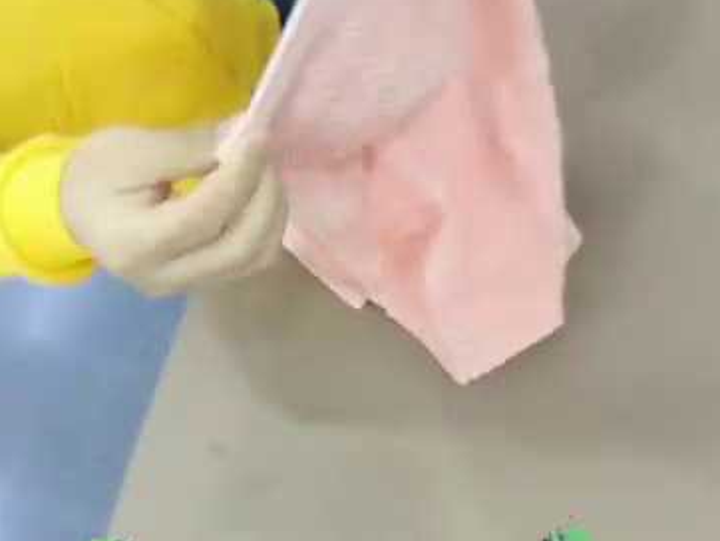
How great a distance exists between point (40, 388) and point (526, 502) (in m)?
1.789

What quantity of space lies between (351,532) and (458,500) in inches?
4.16

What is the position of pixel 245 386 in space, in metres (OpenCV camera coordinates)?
(-0.117, 0.118, 0.724)

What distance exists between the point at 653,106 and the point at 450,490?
42.2 centimetres

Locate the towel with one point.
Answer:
[426,124]

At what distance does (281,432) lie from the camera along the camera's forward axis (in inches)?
27.22

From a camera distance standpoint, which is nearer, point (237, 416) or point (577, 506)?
point (577, 506)

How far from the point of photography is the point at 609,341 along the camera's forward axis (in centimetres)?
60.9

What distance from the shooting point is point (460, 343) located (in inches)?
24.82

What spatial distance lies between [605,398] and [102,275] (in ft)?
5.710

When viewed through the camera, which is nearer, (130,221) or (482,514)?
(130,221)

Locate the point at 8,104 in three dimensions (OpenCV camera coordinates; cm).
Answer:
(-31.2, -15.6, 58.6)

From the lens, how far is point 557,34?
29.11 inches

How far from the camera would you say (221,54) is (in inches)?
30.37

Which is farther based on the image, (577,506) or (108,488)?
(108,488)

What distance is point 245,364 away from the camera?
28.83 inches

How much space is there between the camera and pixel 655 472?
555mm

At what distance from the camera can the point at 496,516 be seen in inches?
23.25
